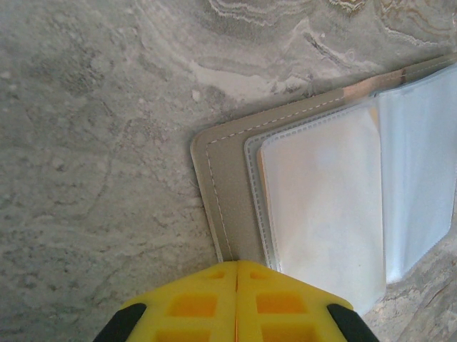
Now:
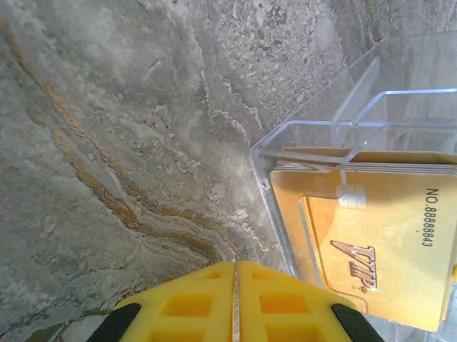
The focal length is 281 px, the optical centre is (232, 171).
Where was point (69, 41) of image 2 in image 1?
out of view
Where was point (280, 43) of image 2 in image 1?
out of view
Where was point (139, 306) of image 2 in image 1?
on the gripper
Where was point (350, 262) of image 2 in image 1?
out of view
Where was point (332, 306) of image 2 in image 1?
on the gripper
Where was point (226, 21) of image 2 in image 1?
out of view
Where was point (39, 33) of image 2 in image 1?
out of view
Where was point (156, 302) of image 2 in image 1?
on the gripper
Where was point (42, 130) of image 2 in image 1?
out of view
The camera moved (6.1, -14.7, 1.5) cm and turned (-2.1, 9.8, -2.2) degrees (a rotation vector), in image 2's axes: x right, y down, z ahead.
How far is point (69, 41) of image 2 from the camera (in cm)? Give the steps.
In image 1: out of view, so can't triangulate
Depth ≈ 5.4 cm
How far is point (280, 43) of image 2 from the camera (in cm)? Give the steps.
In image 1: out of view, so can't triangulate
Depth ≈ 9.2 cm
